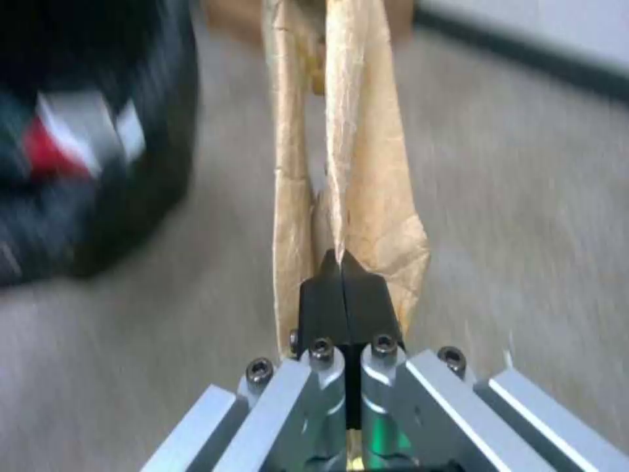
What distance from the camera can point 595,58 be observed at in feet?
1.909

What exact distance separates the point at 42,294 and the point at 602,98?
0.921 meters

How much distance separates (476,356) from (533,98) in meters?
0.448

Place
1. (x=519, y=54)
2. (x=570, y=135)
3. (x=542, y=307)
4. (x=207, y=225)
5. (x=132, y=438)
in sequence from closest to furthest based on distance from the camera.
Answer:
(x=132, y=438), (x=542, y=307), (x=207, y=225), (x=570, y=135), (x=519, y=54)

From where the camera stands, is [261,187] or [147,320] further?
[261,187]

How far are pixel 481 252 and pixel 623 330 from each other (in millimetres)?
155

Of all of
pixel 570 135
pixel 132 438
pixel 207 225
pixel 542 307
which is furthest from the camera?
pixel 570 135

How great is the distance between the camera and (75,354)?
0.358 metres

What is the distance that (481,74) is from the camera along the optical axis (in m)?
0.644

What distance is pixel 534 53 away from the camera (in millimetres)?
637

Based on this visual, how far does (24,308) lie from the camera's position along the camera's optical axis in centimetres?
39.0

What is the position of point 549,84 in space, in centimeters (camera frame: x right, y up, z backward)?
(45.6, 21.3, -61.9)

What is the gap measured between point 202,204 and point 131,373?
0.195 m

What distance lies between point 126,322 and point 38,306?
0.117 meters

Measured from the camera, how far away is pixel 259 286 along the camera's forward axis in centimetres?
39.9

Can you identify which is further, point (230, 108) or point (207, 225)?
point (230, 108)

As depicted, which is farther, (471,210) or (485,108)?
(485,108)

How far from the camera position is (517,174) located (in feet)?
1.618

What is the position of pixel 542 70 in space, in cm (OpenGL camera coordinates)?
(45.5, 24.1, -63.8)

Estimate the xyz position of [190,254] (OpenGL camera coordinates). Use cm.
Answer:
(-16.4, -2.3, -42.7)

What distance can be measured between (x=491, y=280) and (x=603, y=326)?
4.68 inches

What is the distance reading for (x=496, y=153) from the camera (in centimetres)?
51.9

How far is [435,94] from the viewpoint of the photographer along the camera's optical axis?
24.00 inches
